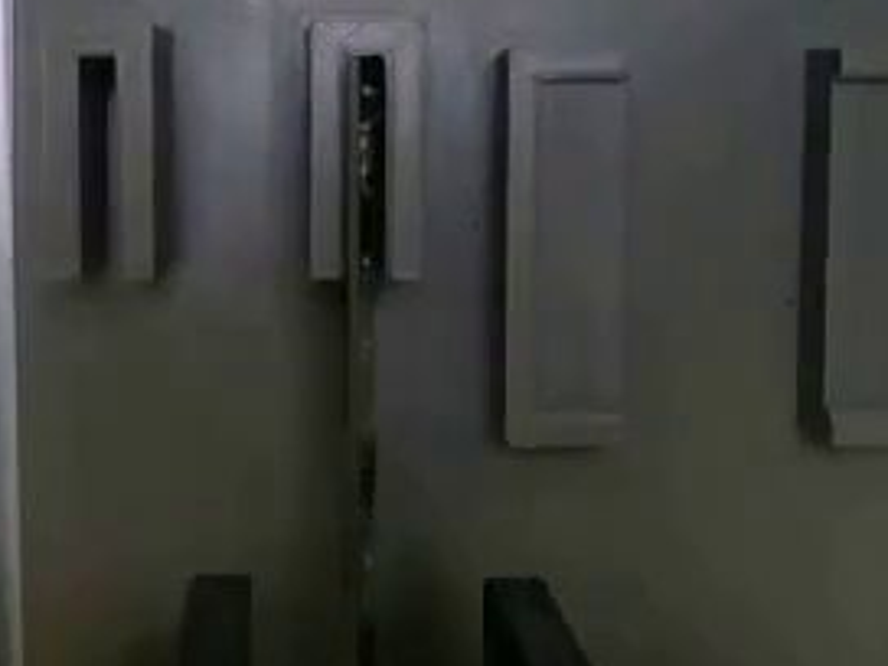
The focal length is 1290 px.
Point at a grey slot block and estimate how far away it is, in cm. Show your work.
Position in the image: (569, 106)
Endpoints: (566, 60), (566, 445)
Apparent span = 445 - 60 = 385 px
True span ~ 5.6 cm
Depth = focal length * true span / apparent span = 1290 * 5.6 / 385 = 18.8 cm
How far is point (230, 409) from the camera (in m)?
0.196
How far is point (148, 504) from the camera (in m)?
0.197
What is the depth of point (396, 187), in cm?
17.2
